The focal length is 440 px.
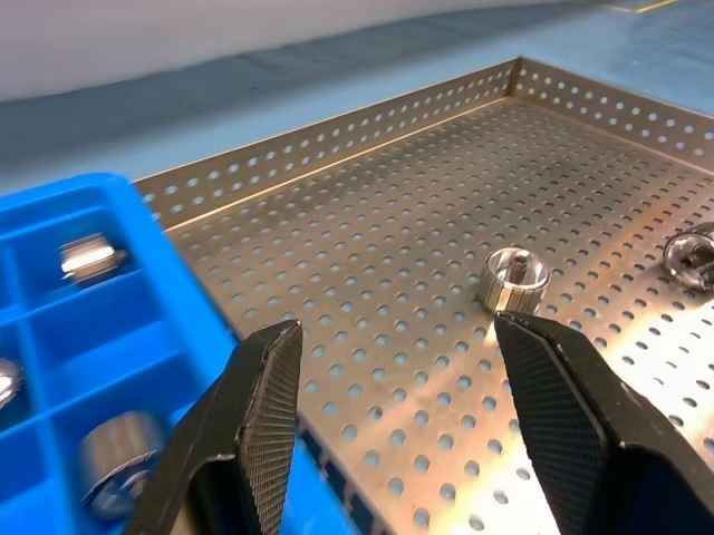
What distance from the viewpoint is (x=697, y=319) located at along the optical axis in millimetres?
249

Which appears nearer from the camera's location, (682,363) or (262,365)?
(262,365)

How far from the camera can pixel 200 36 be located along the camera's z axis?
0.469m

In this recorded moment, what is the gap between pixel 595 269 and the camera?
27.9 centimetres

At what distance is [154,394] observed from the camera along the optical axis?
0.589 ft

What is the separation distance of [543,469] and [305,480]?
6.6 cm

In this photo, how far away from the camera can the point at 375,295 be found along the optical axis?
0.256 metres

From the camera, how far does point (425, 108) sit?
397mm

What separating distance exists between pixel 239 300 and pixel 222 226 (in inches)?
2.74

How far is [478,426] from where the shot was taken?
198 mm

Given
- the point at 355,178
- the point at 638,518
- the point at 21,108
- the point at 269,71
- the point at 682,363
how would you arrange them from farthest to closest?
the point at 269,71, the point at 21,108, the point at 355,178, the point at 682,363, the point at 638,518

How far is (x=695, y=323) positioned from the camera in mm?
246

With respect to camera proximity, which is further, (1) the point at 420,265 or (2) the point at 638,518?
(1) the point at 420,265

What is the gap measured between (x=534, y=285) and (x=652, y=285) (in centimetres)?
8.8

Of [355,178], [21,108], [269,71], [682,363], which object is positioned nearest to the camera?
[682,363]

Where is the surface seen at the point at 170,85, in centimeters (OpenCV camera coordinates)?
(-19.8, -19.7, 45.9)

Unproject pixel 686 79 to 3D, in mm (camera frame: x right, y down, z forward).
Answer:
(391, -229, 515)

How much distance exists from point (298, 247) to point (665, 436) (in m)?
0.241

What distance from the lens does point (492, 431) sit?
0.197 m

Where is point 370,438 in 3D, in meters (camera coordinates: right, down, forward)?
(0.006, 0.074, 0.193)

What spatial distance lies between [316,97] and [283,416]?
425 millimetres

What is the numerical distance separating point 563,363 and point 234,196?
0.283 metres

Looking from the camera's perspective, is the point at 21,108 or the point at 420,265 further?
the point at 21,108
